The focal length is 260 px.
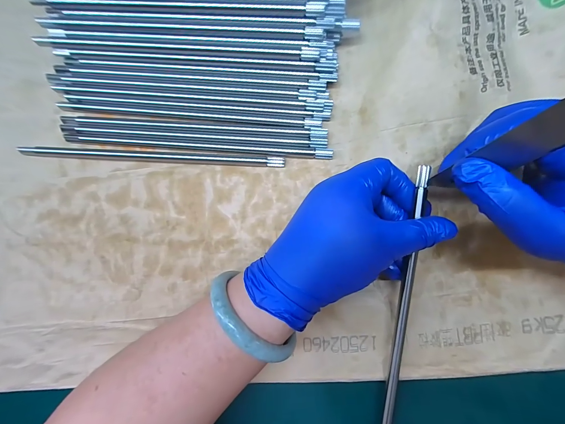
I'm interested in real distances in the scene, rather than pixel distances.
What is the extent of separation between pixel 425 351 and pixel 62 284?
0.984 feet

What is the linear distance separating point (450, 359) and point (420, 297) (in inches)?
1.93

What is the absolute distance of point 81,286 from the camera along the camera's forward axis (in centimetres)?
22.8

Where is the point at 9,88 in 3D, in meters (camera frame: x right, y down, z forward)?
(-0.253, -0.115, 0.250)

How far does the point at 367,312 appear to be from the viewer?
0.197m

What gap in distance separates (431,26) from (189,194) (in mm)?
223

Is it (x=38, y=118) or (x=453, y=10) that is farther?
(x=38, y=118)

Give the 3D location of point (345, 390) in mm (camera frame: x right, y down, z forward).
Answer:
(49, 141, 206)

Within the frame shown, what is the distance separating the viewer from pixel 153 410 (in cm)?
15.0

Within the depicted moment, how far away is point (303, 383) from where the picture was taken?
202 millimetres

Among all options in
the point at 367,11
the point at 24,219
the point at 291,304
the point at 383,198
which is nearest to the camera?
the point at 291,304

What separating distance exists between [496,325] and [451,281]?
0.042 meters

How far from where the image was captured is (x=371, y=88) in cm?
20.6

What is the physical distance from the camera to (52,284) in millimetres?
233

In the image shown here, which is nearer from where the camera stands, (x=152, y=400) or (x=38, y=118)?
(x=152, y=400)

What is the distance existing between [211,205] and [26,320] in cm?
18.9

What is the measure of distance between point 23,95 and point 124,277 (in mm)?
197

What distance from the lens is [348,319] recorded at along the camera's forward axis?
200 millimetres

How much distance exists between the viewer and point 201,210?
0.739 ft

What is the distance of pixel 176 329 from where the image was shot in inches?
6.38

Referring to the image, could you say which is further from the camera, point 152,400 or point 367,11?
point 367,11

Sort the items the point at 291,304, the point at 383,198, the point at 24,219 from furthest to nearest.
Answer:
the point at 24,219 → the point at 383,198 → the point at 291,304

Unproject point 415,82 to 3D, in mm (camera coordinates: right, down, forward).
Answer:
(96, -93, 188)
